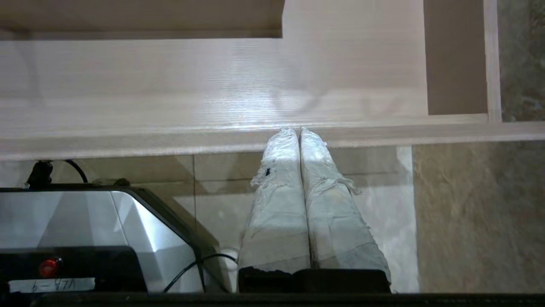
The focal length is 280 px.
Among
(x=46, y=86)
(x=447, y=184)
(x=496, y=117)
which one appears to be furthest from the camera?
(x=447, y=184)

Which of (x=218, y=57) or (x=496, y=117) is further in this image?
(x=218, y=57)

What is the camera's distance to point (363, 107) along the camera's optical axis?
45.3cm

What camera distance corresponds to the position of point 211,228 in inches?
26.80

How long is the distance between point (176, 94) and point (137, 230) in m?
0.23

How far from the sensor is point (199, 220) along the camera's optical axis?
679mm

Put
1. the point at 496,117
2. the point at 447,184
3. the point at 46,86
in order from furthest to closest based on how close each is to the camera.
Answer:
the point at 447,184 → the point at 46,86 → the point at 496,117

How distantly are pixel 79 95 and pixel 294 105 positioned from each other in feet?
1.10

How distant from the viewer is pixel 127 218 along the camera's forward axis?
0.44 meters

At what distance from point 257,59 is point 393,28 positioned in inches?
9.18

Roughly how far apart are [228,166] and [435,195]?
1.609 ft

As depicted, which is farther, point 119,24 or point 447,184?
point 447,184

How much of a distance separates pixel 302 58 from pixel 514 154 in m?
0.37

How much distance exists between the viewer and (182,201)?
676 mm

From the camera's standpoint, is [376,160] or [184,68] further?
[376,160]

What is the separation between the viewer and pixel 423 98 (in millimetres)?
456

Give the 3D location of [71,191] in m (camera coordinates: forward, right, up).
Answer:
(0.430, -0.320, -0.057)

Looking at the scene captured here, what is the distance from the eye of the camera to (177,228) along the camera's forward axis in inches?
18.07

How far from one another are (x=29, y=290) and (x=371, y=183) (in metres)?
0.71

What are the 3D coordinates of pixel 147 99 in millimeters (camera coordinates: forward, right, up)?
(430, -198, 87)

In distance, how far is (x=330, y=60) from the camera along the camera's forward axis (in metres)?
0.45

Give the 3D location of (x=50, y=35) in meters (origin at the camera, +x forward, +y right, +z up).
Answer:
(0.416, -0.342, 0.184)

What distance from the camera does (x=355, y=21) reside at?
0.45 meters
